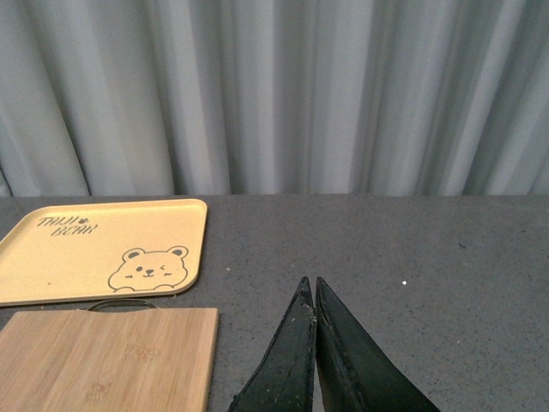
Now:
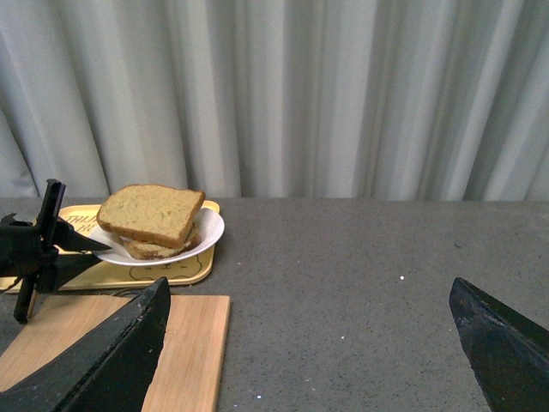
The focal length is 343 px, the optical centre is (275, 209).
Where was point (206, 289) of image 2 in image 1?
[192, 300]
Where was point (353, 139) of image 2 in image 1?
[350, 131]
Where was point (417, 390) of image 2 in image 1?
out of view
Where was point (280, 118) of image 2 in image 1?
[271, 110]
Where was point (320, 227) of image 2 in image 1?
[315, 227]
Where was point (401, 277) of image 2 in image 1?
[404, 282]
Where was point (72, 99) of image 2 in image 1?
[42, 91]
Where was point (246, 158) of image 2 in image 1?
[235, 152]
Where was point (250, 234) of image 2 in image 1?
[241, 236]
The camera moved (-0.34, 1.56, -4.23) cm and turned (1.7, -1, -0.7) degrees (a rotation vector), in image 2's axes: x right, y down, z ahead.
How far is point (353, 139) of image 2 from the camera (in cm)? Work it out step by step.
In image 1: (350, 131)
Lens distortion: small
With the camera's turn undone = (350, 131) rotated by (-1.7, 1, 0.7) degrees = (357, 142)
Parallax in x = 357 - 353 = 4 px, too small to triangulate
Depth ≈ 65.1 cm
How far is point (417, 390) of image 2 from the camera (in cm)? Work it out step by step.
In image 1: out of view, so can't triangulate
Depth ≈ 34.5 cm
